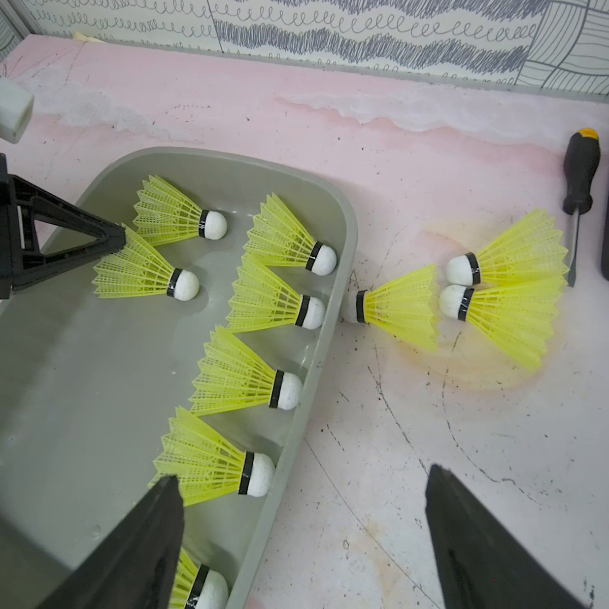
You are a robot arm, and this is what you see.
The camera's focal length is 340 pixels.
Operator: Of the screwdriver seen at x=581, y=159 or the shuttlecock seen at x=280, y=244, which one would someone be wrong to call the one on the left in this photo?
Robot: the screwdriver
Operator: If the arm must stay on the far side of the screwdriver seen at x=581, y=159 from the shuttlecock seen at x=280, y=244, which side of the screwdriver seen at x=581, y=159 should it be on, left or right?
Robot: right
Operator: Should a centred tool travel towards or away from the right side of the frame to grab the shallow grey plastic storage box seen at x=20, y=470?
Robot: away from
